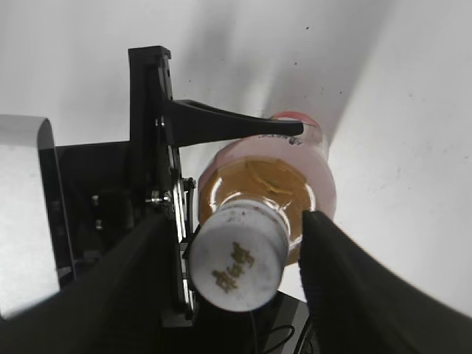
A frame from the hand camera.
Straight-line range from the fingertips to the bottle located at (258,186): 2.1 centimetres.
